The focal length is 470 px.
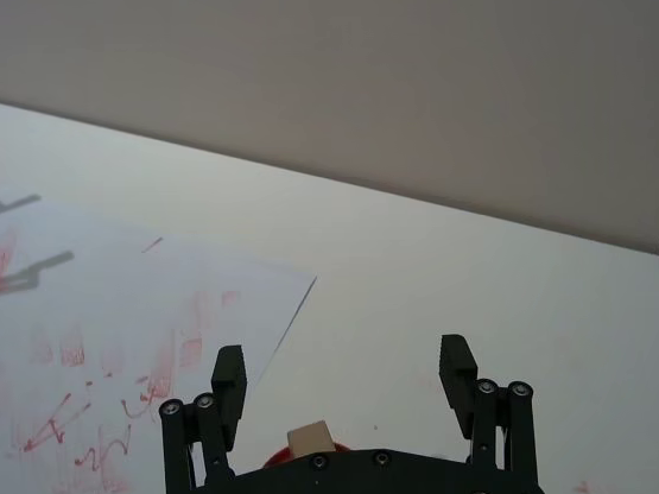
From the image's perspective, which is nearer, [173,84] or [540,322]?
[540,322]

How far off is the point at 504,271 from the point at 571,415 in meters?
0.10

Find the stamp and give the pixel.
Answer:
(311, 436)

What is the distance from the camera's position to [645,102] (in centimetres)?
29.7

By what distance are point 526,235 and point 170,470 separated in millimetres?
311

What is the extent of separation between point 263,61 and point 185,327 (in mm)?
218

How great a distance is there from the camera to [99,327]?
300 mm

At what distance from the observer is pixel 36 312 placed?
30.6cm

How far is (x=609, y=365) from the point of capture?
288 millimetres

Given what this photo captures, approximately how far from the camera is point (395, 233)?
361 mm

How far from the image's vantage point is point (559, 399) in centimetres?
27.4

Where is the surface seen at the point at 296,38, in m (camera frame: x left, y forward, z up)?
(0.025, 0.352, 0.160)

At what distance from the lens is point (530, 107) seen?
0.32m

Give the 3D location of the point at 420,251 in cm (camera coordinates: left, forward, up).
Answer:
(-6.8, 34.8, -0.3)

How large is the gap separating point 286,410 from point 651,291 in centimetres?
26.5

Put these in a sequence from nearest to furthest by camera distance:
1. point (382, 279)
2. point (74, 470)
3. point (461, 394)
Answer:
1. point (461, 394)
2. point (74, 470)
3. point (382, 279)

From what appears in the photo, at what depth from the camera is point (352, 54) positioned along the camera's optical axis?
344mm

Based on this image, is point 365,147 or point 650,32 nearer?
point 650,32
